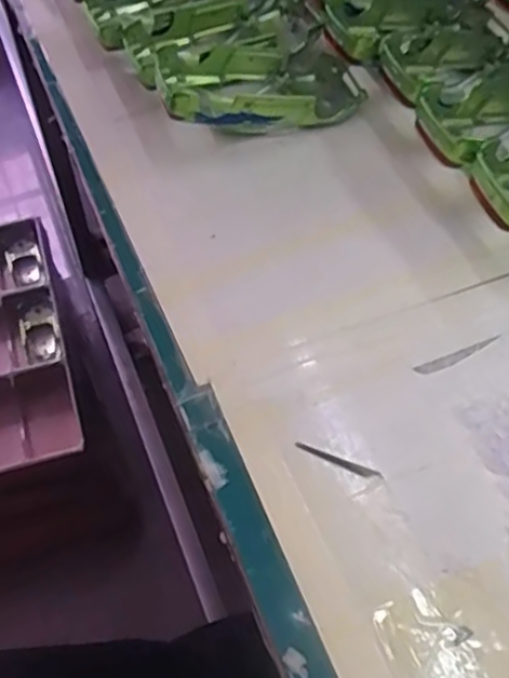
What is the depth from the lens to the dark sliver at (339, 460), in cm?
33.0
